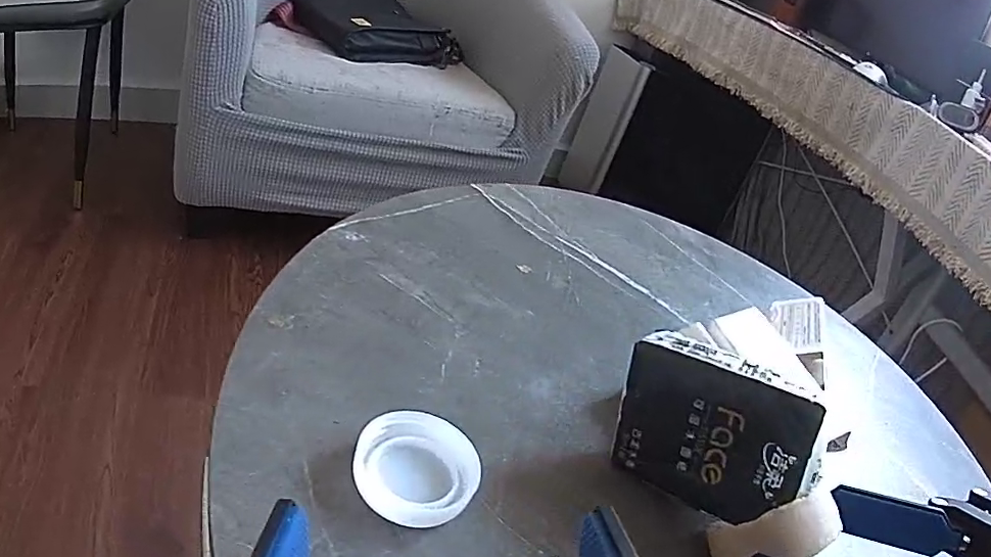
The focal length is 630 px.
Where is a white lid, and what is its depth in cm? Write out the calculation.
Pixel: (416, 471)
Edges: (354, 454), (478, 485)
Apparent span = √((478 − 354)² + (485 − 454)²) = 128 px
Real span ≈ 4.1 cm
Depth = focal length × real span ÷ apparent span = 630 × 4.1 ÷ 128 = 20.2 cm
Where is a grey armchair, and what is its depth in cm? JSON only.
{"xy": [285, 125], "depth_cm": 95.0}
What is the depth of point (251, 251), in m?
1.155
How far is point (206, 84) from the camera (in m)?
0.872
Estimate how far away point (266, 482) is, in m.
0.187
